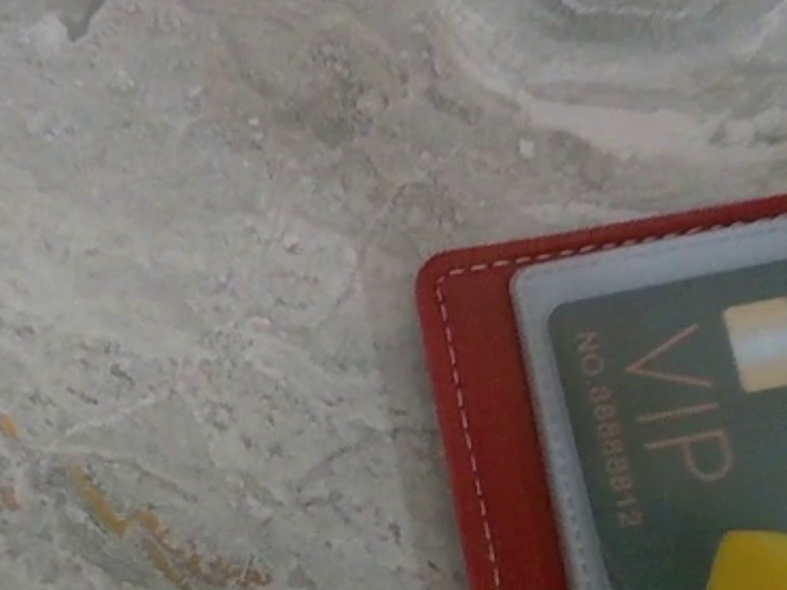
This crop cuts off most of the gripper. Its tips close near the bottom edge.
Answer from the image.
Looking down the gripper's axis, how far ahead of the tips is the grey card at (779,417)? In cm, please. 1.8 centimetres
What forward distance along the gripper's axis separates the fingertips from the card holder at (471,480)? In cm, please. 2.2 centimetres
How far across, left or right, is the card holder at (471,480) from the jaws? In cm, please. Right: 2.5 centimetres
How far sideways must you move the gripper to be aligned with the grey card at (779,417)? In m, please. Right: 0.062 metres
